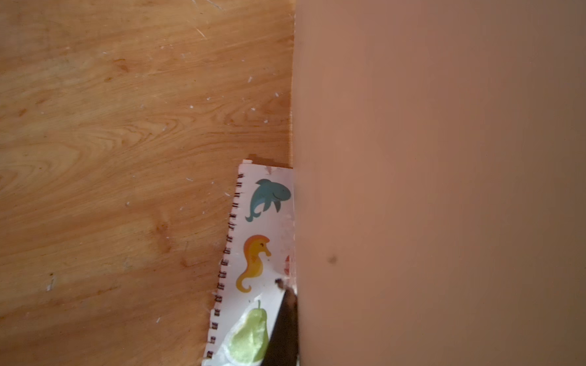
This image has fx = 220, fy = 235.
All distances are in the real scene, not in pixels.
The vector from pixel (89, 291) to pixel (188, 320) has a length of 90 mm.
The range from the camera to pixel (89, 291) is 190 mm.
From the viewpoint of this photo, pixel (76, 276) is 193 mm away.
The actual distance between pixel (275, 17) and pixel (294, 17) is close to 21 mm.
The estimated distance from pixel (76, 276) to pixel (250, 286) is 155 mm.
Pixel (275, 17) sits 233 mm from the camera.
